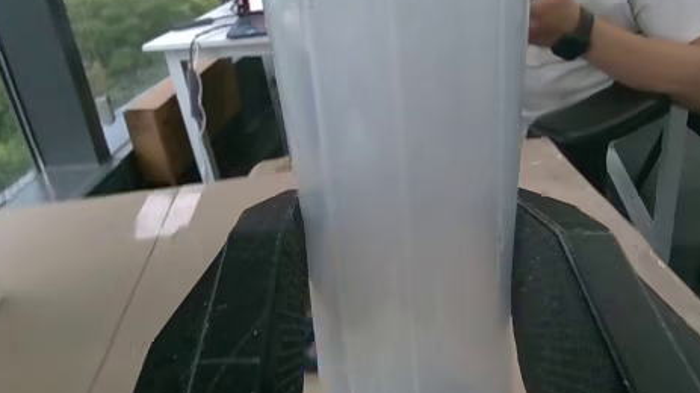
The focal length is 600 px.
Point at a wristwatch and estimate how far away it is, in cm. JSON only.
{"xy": [570, 47], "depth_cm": 83.9}
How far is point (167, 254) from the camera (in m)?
0.509
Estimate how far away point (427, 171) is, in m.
0.080
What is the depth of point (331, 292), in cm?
9.4
